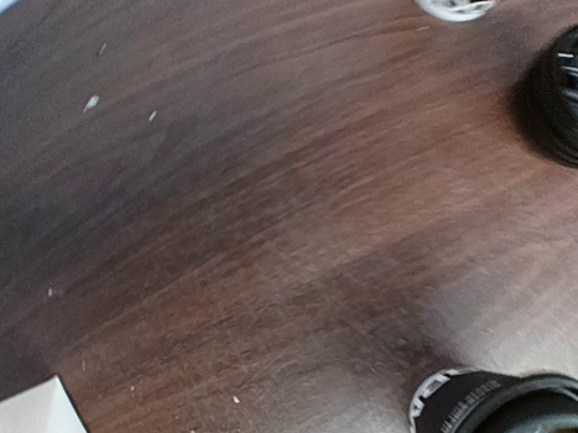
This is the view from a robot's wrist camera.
The depth of the point at (79, 45) is 30 cm.
The distance from the camera to the point at (38, 55) is 30 cm.
Straight-line distance, the point at (227, 224) to the point at (79, 45): 21 cm.
The camera sees the point at (447, 139) at a depth of 27 cm.
